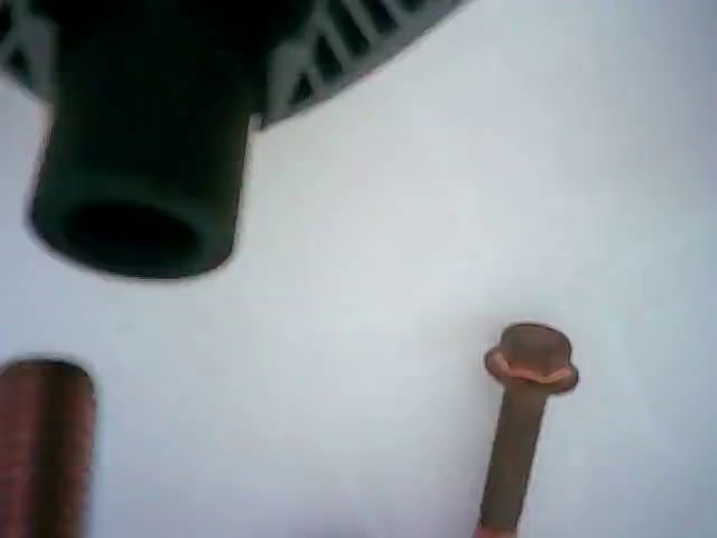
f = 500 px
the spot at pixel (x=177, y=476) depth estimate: 8in
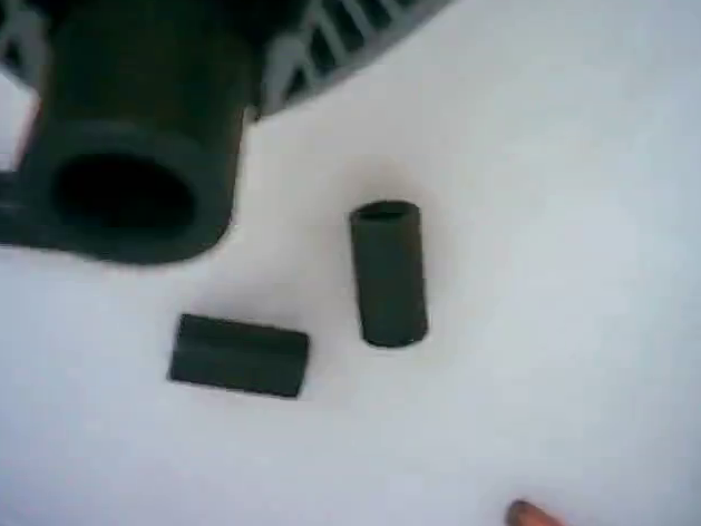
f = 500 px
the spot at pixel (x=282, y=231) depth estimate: 12in
